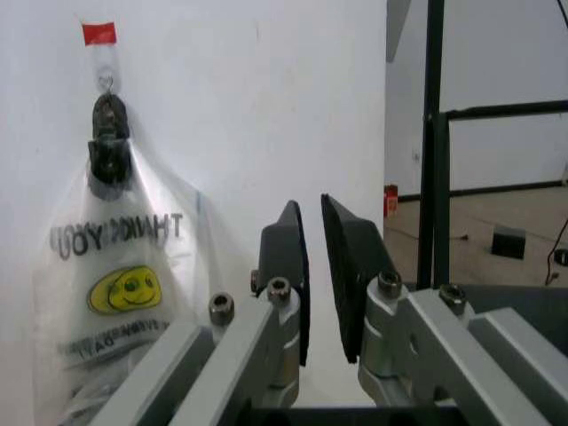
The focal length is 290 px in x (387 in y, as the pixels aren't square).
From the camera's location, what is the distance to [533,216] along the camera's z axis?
220.3 centimetres

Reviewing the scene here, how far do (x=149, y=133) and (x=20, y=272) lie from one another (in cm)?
29.3

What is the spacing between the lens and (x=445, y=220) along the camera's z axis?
2.995 ft

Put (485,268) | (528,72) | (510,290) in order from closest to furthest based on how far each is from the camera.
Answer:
(510,290)
(485,268)
(528,72)

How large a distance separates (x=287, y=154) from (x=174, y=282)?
265 mm

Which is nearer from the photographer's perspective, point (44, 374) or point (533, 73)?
point (44, 374)

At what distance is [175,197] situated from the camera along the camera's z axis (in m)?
0.486

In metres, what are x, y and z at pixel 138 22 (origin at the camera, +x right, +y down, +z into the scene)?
(-0.240, -0.242, 0.480)

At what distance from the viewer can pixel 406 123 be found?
2460mm

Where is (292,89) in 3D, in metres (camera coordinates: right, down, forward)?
(0.021, -0.175, 0.536)

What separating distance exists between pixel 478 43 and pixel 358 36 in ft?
7.967

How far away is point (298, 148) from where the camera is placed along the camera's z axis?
0.552 metres

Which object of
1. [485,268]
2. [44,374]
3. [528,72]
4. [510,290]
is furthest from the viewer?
[528,72]

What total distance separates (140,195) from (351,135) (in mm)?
396

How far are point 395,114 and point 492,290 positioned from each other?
5.246 feet

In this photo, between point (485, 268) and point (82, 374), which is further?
point (485, 268)

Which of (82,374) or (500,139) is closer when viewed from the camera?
(82,374)

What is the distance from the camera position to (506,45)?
2.349m

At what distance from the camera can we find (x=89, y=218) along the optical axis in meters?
0.472

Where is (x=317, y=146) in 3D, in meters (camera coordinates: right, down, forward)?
(0.070, -0.098, 0.558)

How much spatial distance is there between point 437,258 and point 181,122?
828 millimetres

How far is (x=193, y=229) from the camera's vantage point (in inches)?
18.80

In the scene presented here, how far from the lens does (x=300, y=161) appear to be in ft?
1.823
